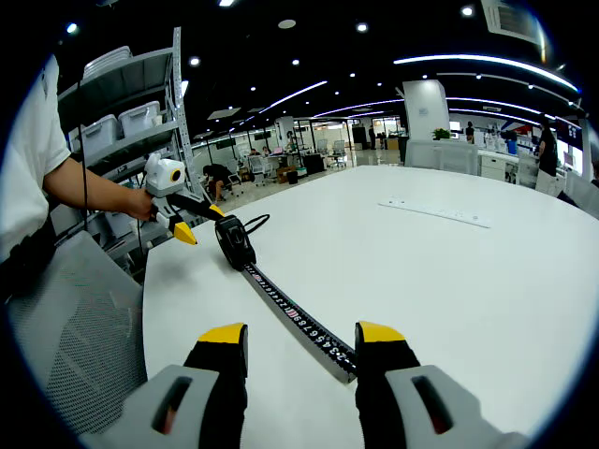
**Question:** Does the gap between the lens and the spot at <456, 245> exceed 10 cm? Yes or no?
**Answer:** Yes.

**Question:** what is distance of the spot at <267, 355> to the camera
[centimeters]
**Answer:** 17

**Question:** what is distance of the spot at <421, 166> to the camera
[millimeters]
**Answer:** 908

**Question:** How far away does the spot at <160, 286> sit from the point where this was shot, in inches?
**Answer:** 12

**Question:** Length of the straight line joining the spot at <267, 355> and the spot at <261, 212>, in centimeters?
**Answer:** 48

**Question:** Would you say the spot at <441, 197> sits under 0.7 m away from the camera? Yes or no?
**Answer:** Yes.

